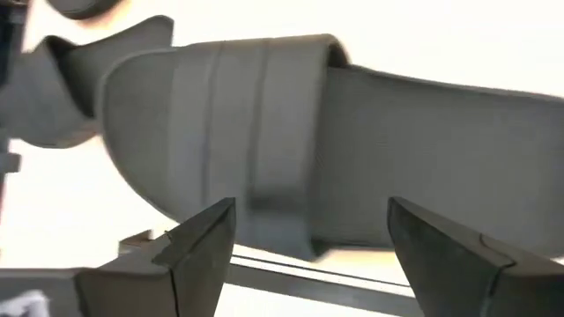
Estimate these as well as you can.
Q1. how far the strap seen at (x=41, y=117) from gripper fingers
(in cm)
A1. 34.6 cm

